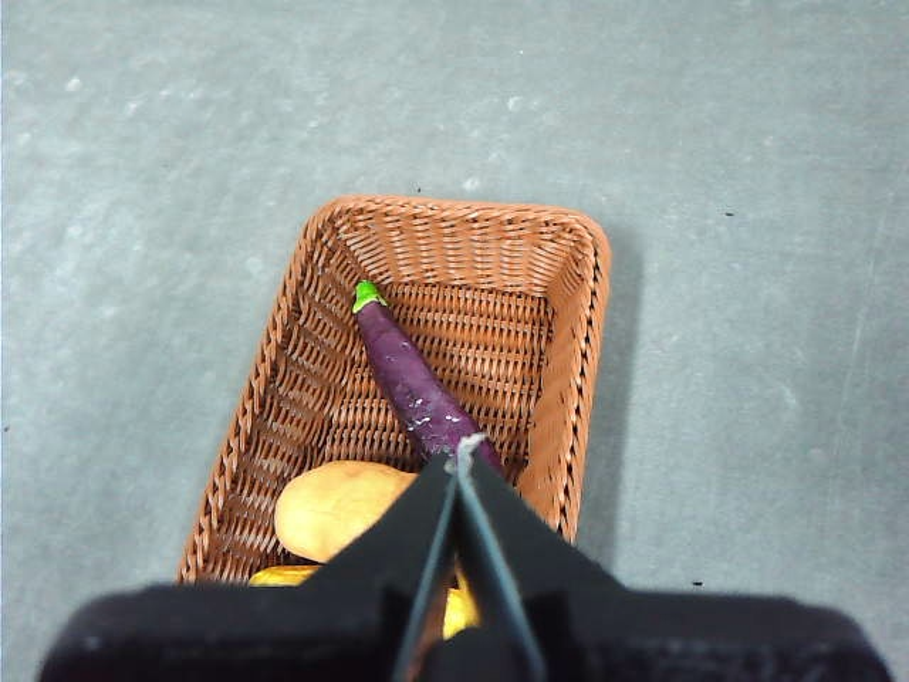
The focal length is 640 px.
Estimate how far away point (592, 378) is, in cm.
34.4
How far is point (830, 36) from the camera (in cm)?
49.6
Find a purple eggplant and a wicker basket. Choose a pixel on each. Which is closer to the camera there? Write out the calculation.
Purple eggplant: at (433, 418), depth ≈ 35.2 cm
Wicker basket: at (497, 287), depth ≈ 43.0 cm
Compare the depths: 35.2 < 43.0
Closer to the camera: purple eggplant
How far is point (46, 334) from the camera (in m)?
0.475
